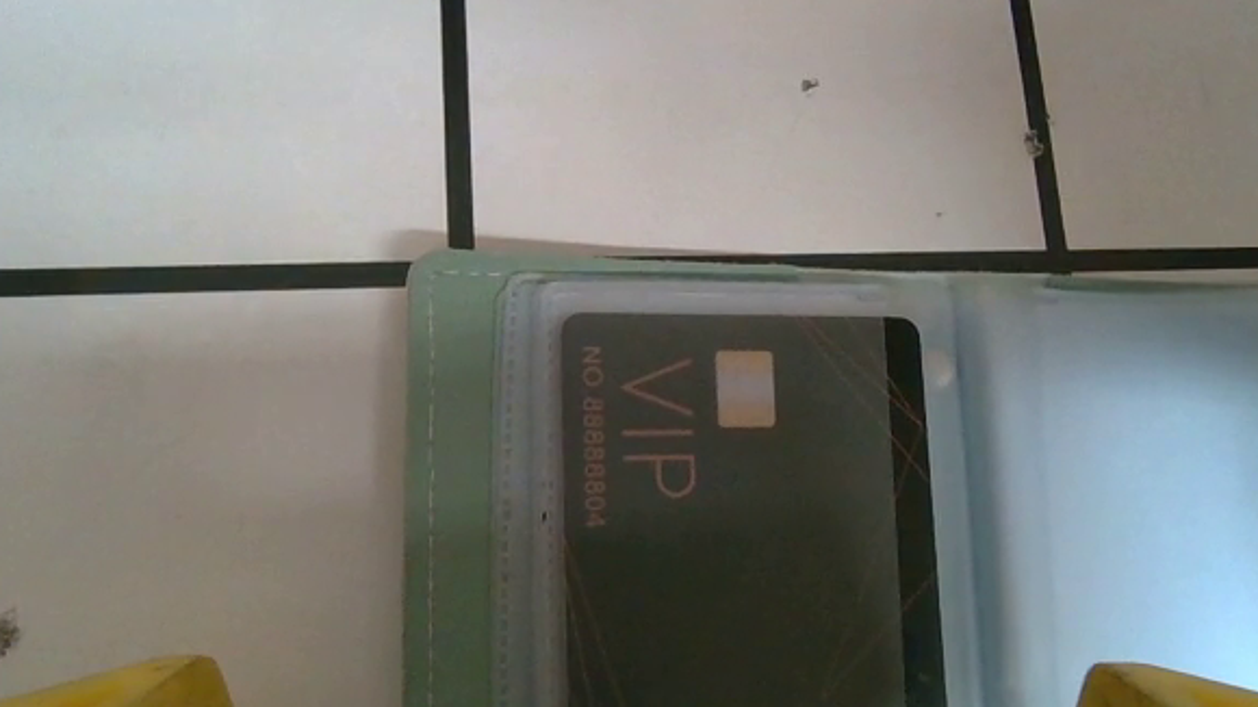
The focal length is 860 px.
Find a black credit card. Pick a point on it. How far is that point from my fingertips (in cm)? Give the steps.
Where the fingertips would meet: at (653, 703), depth ≈ 9.4 cm
Black credit card: at (758, 701), depth ≈ 11.6 cm
Forward = object depth − fingertip depth = 11.6 − 9.4 = 2.2 cm
Right of the fingertips ≈ 1.5 cm
Down from the fingertips ≈ 0.8 cm
Total distance = √(forward² + right² + down²) = √(2.2² + 1.5² + 0.8²) = 2.8 cm
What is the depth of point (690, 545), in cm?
11.8
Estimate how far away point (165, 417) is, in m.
0.119
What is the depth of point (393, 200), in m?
0.129
